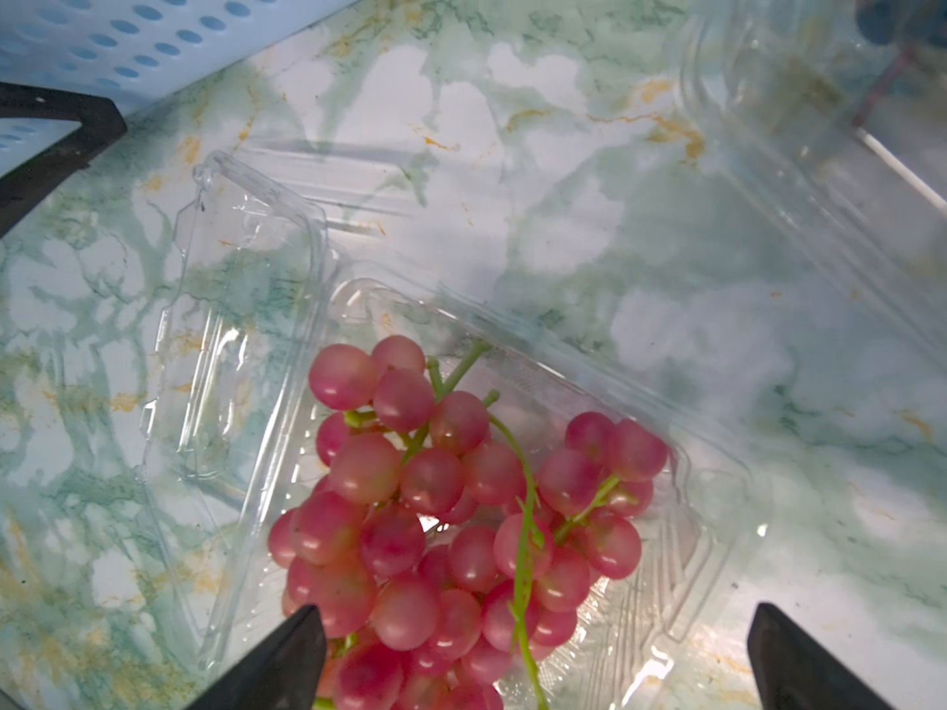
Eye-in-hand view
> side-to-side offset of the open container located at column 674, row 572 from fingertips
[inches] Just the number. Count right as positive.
2.1
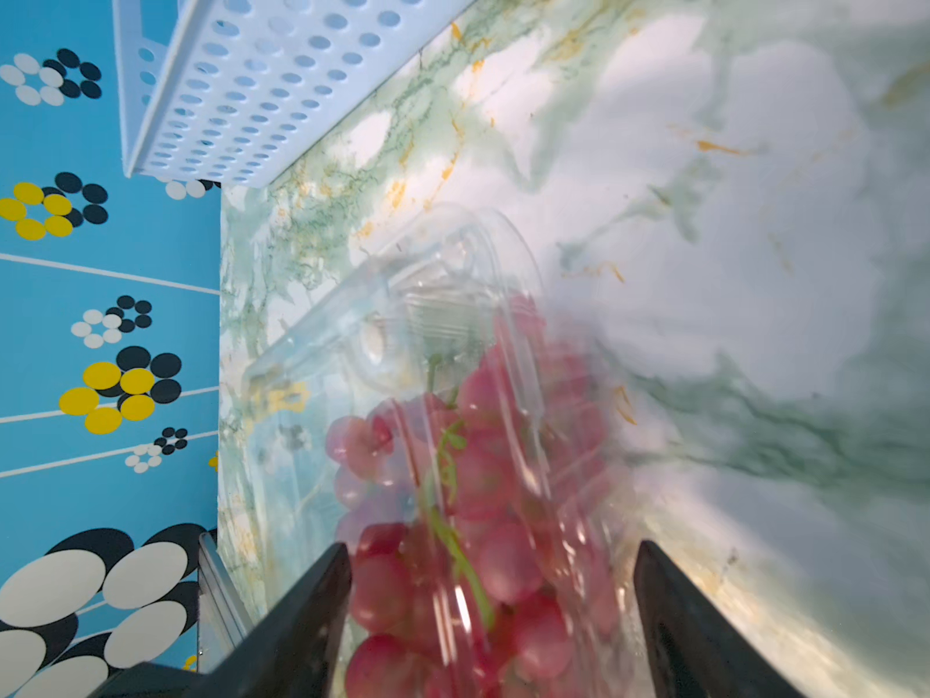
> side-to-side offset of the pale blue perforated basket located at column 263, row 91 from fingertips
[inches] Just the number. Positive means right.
-4.3
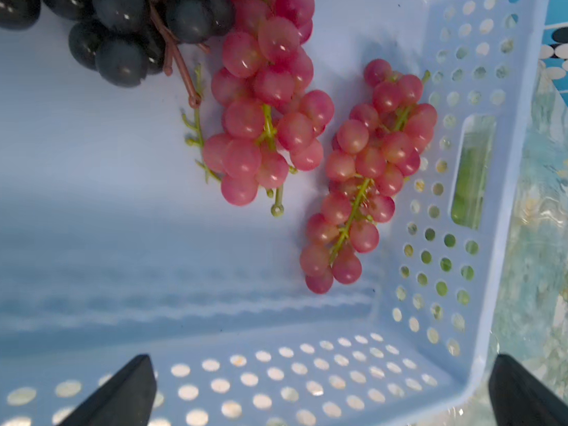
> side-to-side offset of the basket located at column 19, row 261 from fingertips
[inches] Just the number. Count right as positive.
-5.0
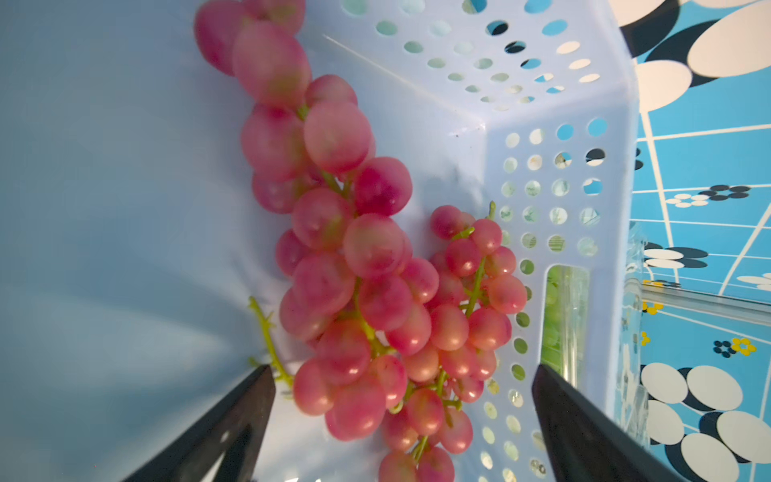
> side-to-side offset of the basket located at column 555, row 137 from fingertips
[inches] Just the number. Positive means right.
3.7
